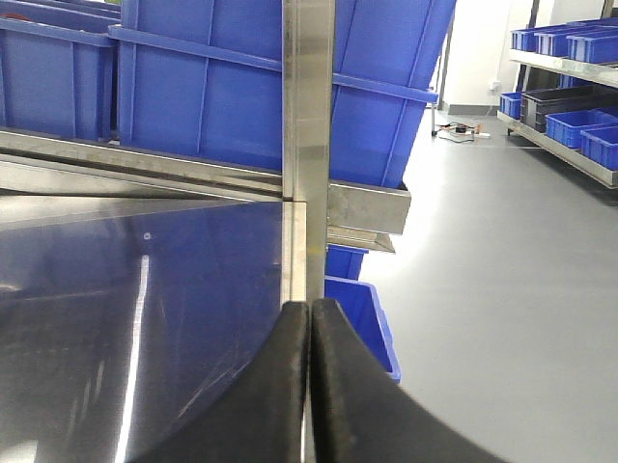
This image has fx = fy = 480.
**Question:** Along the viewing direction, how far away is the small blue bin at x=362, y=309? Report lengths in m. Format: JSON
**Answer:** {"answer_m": 1.217}

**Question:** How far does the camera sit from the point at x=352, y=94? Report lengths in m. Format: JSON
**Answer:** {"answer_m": 0.692}

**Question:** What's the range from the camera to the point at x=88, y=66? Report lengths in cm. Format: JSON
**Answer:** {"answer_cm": 67.8}

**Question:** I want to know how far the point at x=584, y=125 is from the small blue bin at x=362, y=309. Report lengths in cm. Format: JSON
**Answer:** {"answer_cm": 285.5}

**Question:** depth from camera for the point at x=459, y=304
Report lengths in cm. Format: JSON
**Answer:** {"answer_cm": 179.9}

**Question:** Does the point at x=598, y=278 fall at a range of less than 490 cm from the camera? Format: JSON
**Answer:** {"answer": true}

